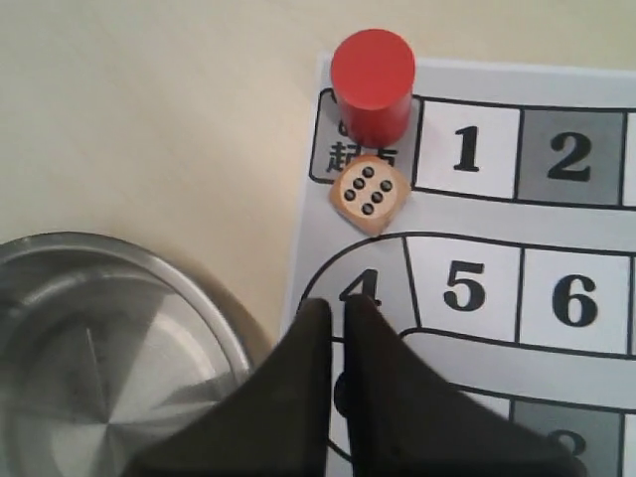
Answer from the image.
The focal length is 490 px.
Compared to 1 centimeter, is the die wider? Answer yes or no.
yes
The steel bowl — depth? In centimeters, please.
20.5 centimeters
Determine the distance from the steel bowl @ column 180, row 273 to the die @ column 368, row 194. In centimeters, please.
8.7 centimeters
What's the depth of the die in this frame? In centimeters, please.
21.4 centimeters
Camera-to-board range? In centimeters, please.
23.0 centimeters
